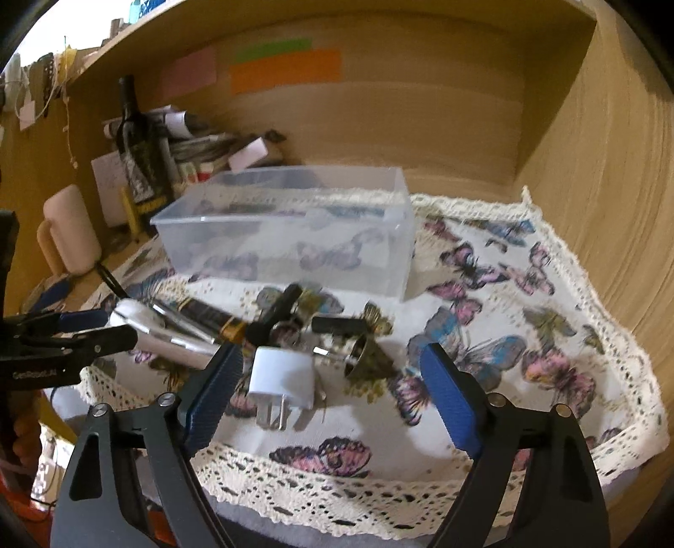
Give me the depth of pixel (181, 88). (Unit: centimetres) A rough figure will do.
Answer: Its depth is about 36 centimetres.
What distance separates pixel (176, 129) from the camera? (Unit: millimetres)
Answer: Close to 321 millimetres.
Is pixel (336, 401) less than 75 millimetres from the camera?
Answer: no
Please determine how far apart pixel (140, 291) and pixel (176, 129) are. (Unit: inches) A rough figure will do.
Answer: About 11 inches, straight-line.
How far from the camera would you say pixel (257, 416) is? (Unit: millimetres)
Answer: Its depth is about 138 millimetres.
